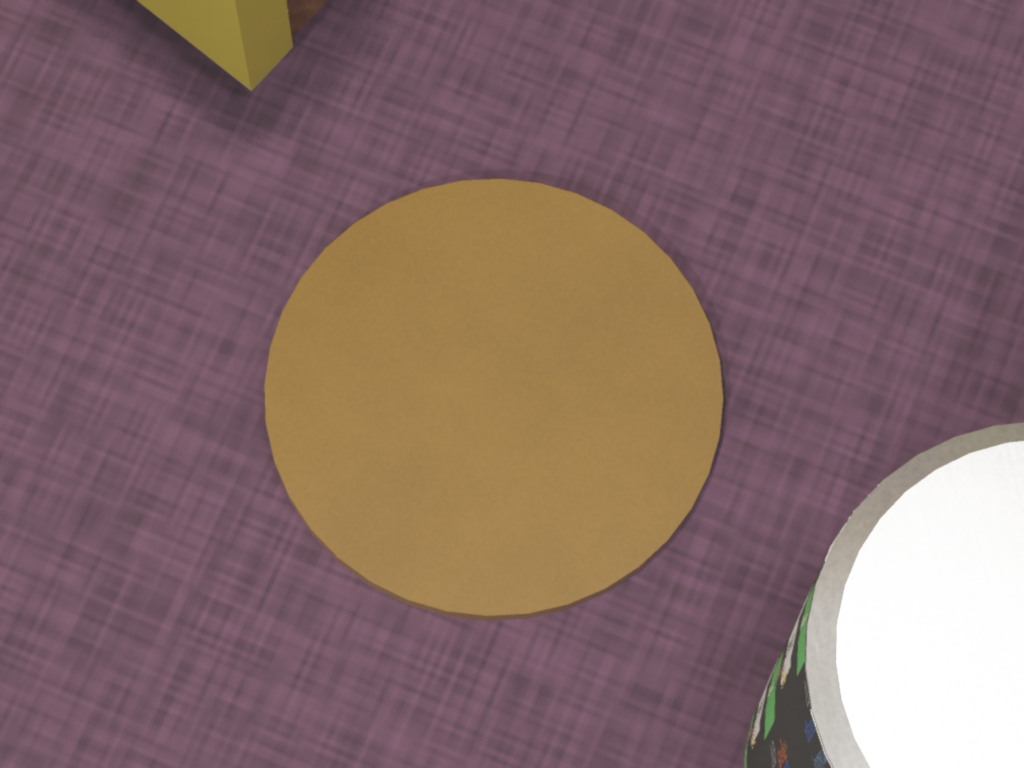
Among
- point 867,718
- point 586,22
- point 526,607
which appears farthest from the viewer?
point 586,22

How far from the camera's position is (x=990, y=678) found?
0.415 meters

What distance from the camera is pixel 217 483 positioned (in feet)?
1.761

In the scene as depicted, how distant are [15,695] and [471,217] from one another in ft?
0.408

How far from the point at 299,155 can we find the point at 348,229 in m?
0.020

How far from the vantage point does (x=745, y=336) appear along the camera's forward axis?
54.7 cm

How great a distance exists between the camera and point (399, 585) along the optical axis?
0.527 m

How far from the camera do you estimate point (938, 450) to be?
0.429 metres

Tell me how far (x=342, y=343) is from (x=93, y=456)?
0.168ft

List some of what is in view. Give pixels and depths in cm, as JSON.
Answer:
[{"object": "coaster", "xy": [493, 399], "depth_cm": 53.8}]

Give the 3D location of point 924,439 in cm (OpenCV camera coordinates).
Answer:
(7.8, 1.0, 54.1)

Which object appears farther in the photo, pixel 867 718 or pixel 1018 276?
pixel 1018 276

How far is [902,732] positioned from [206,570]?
165 mm

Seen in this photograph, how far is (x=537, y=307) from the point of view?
0.544 metres

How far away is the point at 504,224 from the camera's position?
1.802ft

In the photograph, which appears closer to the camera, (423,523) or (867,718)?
(867,718)

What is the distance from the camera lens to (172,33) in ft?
1.854

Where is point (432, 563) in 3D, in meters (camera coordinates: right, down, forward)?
(-0.015, 0.033, 0.528)
